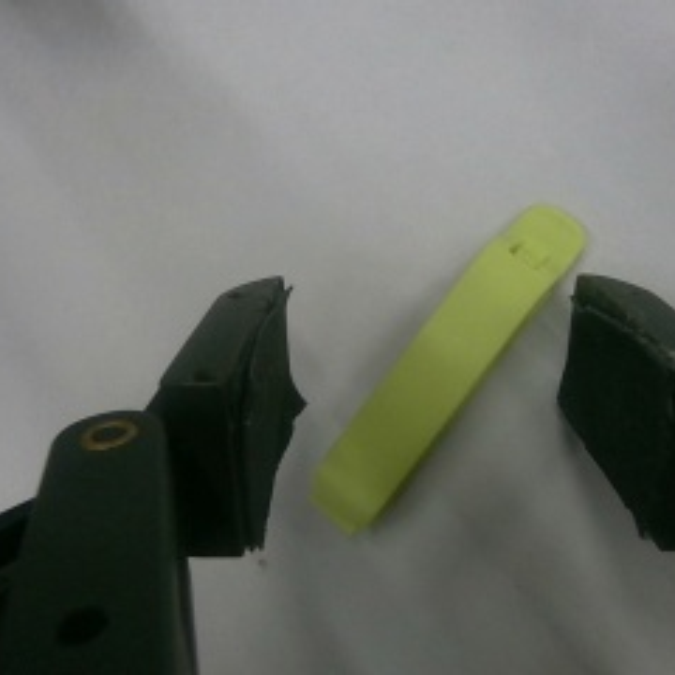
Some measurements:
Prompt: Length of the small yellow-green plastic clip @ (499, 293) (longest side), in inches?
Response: 2.6 inches

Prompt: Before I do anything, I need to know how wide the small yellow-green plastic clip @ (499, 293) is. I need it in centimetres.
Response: 1.2 centimetres

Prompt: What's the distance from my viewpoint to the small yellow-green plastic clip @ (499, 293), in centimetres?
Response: 10.1 centimetres

